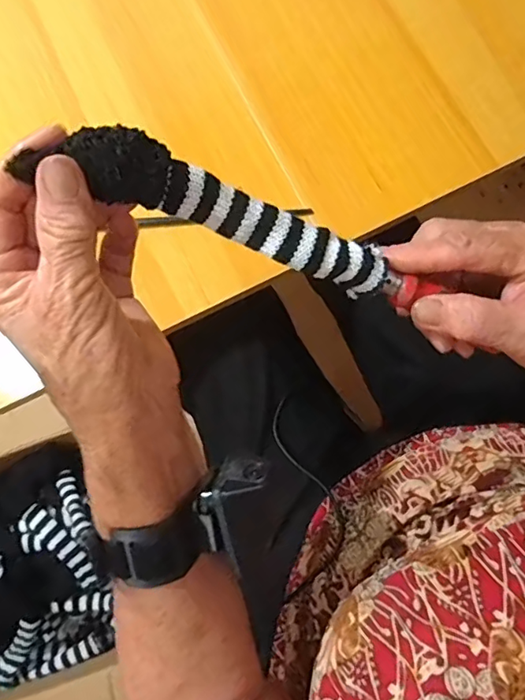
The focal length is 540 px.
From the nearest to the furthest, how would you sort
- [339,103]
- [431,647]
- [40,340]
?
[40,340] → [431,647] → [339,103]

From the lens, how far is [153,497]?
26.7 centimetres

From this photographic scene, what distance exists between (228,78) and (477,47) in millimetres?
223

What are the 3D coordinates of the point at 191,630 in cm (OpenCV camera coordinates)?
(-3.7, 14.8, 29.0)

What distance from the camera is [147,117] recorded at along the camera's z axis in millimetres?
490

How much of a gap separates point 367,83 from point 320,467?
0.34 metres

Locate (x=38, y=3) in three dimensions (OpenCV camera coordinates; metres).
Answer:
(-0.214, -0.332, 0.529)

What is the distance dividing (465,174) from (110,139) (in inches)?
12.81

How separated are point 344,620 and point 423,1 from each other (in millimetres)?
515

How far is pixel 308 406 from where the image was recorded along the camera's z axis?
1.642 ft

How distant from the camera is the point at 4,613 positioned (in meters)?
0.68

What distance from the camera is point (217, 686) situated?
0.30 m

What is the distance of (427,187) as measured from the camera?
44.5cm

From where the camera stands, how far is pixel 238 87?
48.6 cm

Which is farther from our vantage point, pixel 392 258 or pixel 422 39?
pixel 422 39

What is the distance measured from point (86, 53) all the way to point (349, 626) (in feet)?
1.71

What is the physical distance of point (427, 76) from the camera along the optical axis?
1.544 feet

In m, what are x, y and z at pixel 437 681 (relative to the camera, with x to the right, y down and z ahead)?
(0.078, 0.148, 0.240)

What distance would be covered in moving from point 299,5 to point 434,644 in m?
0.53

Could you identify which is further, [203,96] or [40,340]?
[203,96]

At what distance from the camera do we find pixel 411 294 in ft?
0.93

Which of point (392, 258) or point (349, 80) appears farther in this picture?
point (349, 80)

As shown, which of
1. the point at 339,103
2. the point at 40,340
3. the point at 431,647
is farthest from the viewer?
the point at 339,103
